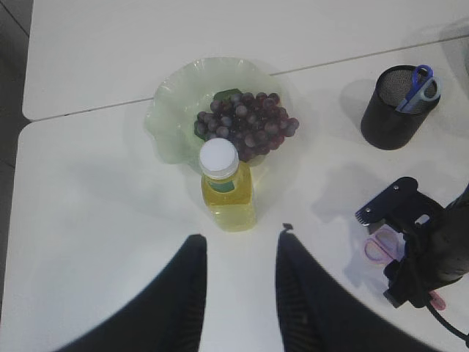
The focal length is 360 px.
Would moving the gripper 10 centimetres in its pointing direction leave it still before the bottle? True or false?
true
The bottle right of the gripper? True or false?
false
